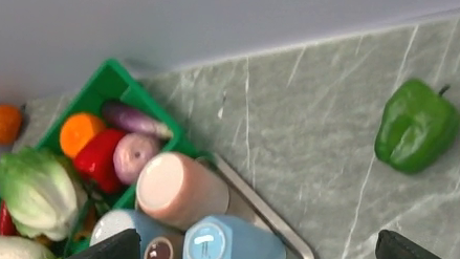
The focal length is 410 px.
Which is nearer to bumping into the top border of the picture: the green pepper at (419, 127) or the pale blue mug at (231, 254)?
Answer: The green pepper
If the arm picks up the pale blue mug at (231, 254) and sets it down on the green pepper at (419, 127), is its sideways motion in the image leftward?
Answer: No
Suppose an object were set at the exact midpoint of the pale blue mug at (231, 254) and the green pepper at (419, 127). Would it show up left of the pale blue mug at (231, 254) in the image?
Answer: No
